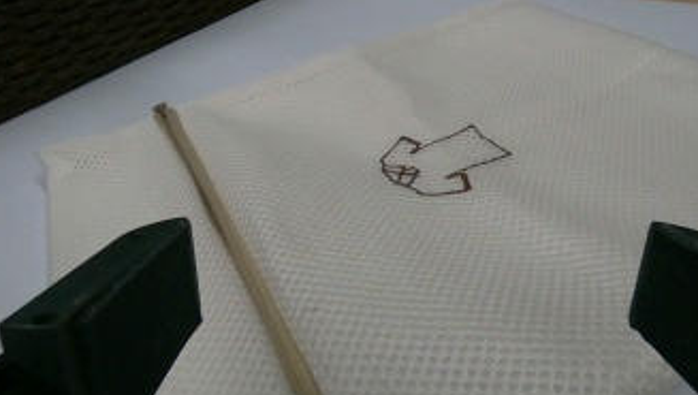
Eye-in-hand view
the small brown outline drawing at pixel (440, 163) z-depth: 24 cm.
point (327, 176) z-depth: 24 cm.
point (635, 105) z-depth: 26 cm.
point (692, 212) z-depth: 20 cm.
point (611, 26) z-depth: 35 cm.
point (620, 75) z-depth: 28 cm.
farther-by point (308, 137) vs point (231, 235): 6 cm.
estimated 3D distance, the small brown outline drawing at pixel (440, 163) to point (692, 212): 12 cm.
